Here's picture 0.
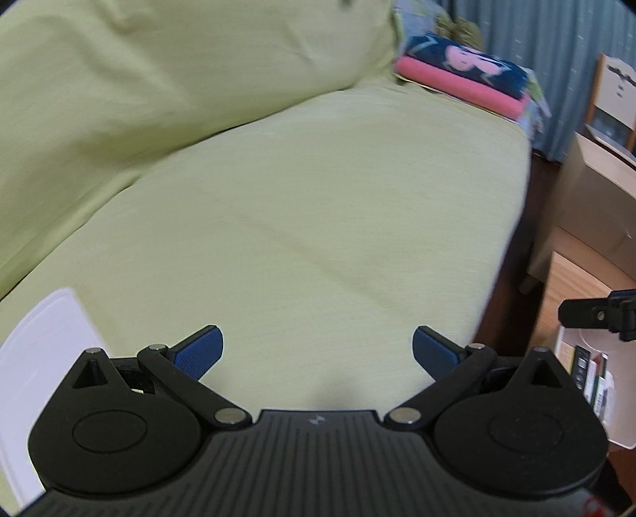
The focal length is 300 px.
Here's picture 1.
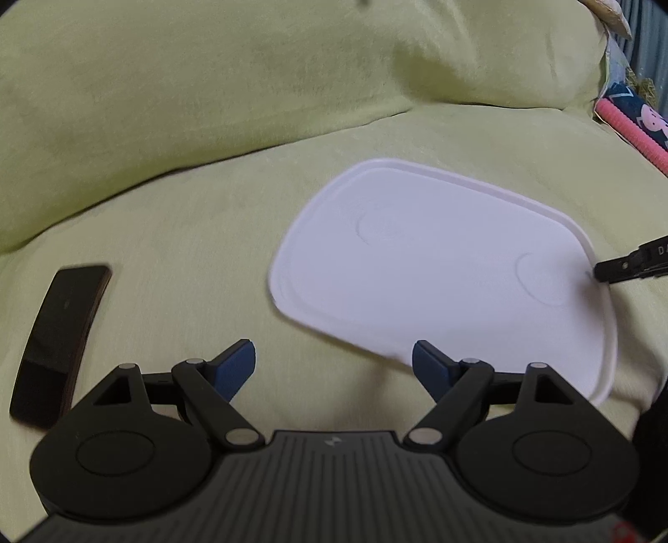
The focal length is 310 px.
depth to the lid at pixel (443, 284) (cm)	21.9
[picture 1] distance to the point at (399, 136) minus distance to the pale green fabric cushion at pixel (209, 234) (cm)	14.1
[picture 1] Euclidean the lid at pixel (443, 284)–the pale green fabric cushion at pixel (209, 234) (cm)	19.5
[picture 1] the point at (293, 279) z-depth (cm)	21.9
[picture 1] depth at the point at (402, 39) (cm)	37.5
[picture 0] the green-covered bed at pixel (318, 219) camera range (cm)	39.7
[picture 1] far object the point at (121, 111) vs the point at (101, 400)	point at (121, 111)
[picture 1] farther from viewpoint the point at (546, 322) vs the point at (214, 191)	point at (214, 191)
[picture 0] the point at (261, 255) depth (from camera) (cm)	34.9
